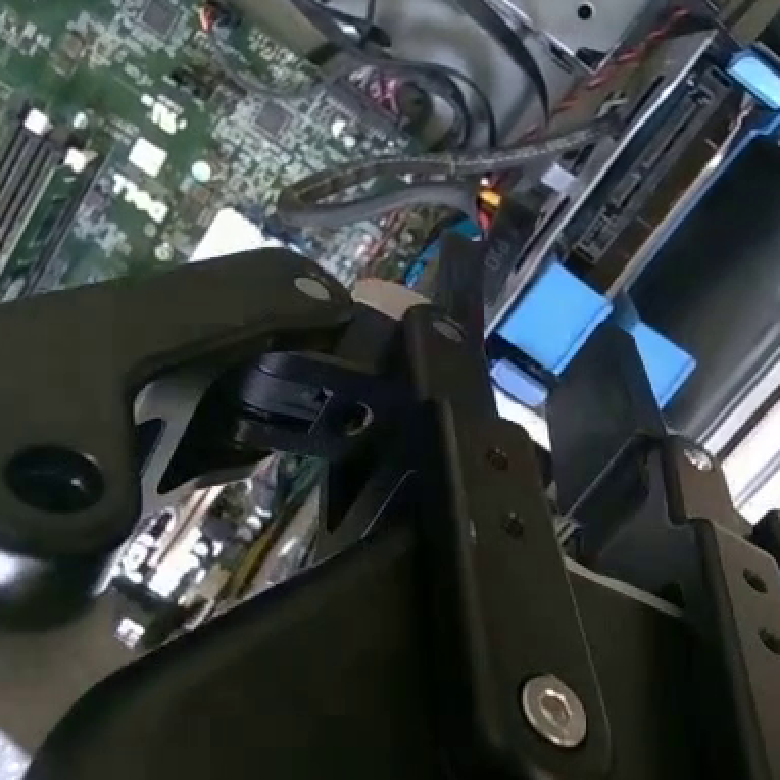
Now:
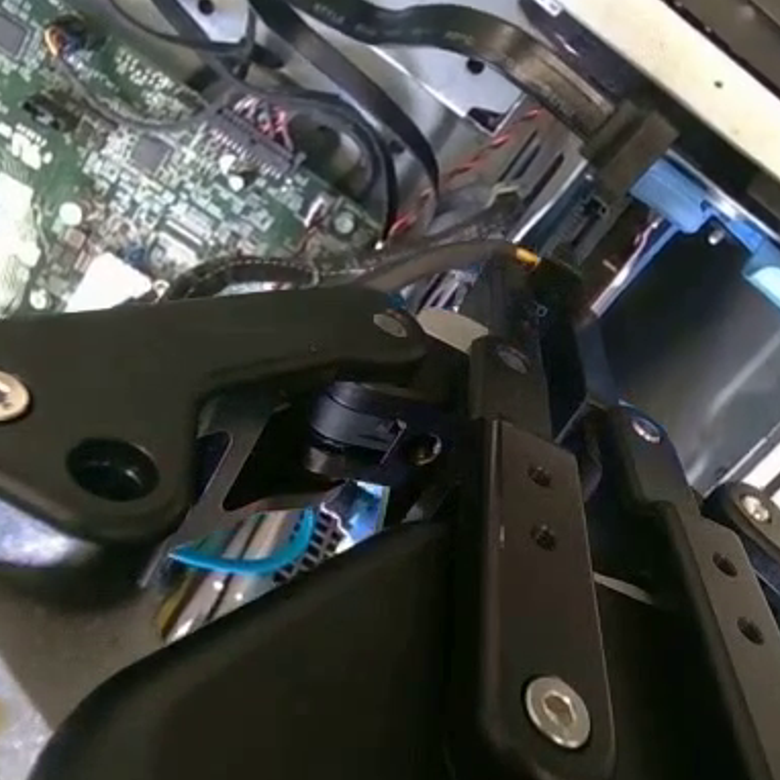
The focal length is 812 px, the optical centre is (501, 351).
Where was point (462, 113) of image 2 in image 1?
[572, 53]
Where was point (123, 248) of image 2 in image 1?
[241, 204]
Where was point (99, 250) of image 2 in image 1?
[219, 206]
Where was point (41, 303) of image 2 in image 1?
[165, 255]
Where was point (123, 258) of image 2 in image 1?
[242, 213]
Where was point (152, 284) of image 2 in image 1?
[266, 236]
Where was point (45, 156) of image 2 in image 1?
[181, 122]
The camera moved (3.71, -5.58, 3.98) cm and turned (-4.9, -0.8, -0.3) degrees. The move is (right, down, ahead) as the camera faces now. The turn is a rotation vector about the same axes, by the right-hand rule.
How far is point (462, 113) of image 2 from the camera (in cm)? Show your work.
Same point in image 1: (572, 53)
Lens distortion: small
Corrected for the turn = (572, 53) rotated by (4.9, 0.8, 0.3) degrees = (588, -29)
Disparity in y = -29 - 113 = -142 px
Pixels from centre = -29 - 351 = -380 px
Depth = (focal length * move down - pixels from centre * move ahead) / disparity = (812 * (-5.58) - (-380) * 3.98) / (-142) = (-4530.96 - (-1512.4)) / (-142) = -3018.56 / (-142) = 21.3 cm
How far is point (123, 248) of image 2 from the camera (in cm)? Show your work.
Same point in image 1: (241, 204)
Lens distortion: small
Corrected for the turn = (241, 204) rotated by (4.9, 0.8, 0.3) degrees = (249, 130)
Disparity in x = 249 - 123 = 126 px
Pixels from centre = 249 - 501 = -252 px
Depth = (focal length * move right - pixels from centre * move ahead) / disparity = (812 * 3.71 - (-252) * 3.98) / 126 = (3012.52 - (-1002.96)) / 126 = 4015.48 / 126 = 31.9 cm
